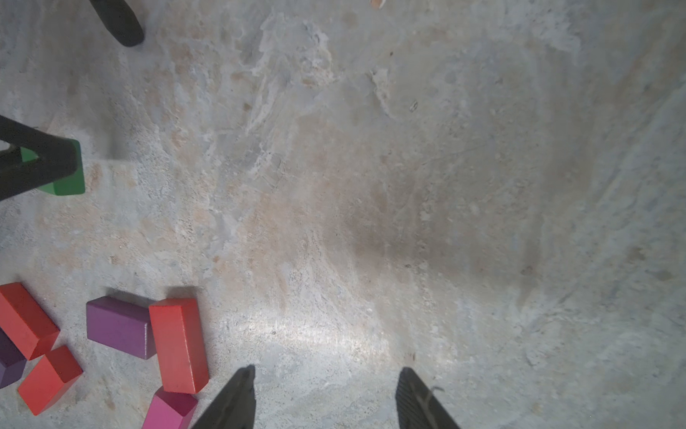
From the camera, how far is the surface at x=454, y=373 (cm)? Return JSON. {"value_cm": 14.6}
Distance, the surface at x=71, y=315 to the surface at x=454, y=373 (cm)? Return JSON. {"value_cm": 30.8}
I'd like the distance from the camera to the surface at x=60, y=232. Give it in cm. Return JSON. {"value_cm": 20.2}
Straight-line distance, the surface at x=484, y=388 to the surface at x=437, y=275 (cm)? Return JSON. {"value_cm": 6.3}
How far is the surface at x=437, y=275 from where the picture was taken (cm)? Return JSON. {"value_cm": 14.5}
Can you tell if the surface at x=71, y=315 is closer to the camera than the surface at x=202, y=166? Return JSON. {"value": false}
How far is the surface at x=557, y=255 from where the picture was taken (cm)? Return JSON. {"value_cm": 13.3}
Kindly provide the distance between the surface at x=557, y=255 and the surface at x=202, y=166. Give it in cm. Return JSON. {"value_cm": 20.8}
